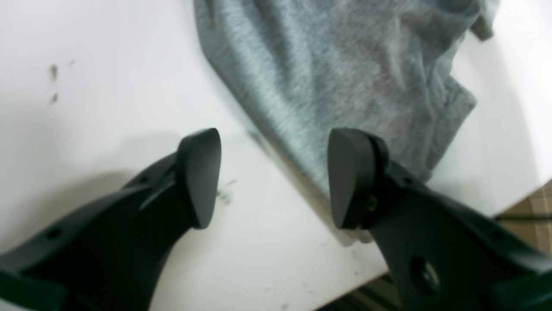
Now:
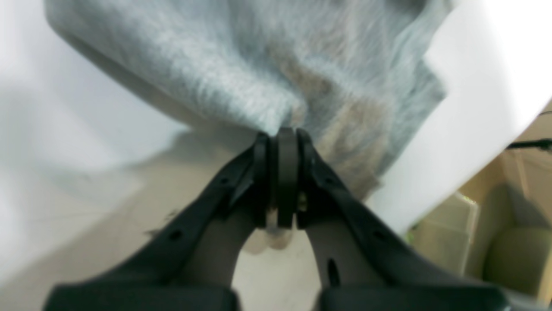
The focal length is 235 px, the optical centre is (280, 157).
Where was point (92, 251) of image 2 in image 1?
hidden
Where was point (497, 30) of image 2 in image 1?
[518, 84]
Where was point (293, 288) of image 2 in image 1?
[307, 270]
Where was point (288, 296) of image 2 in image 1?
[303, 276]
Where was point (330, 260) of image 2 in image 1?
on the gripper
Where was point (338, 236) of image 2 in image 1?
on the gripper
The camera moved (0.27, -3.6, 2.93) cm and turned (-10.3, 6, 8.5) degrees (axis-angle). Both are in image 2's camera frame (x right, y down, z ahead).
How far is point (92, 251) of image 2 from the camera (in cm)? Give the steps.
In image 1: hidden, so can't triangulate
Estimated depth ≈ 11.1 cm
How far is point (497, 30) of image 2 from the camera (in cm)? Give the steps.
In image 1: (518, 84)
Lens distortion: small
Corrected for the turn = (518, 84) rotated by (10.3, -6, -8.5) degrees = (474, 11)
Parallax in x = 474 - 497 = -23 px
Pixels from centre = 474 - 280 = 194 px
Depth = (focal length · move right - pixels from centre · move ahead) / parallax = (235 · 0.27 - 194 · 2.93) / (-23) = (63.45 - 568.42) / (-23) = -504.97 / (-23) = 22.0 cm
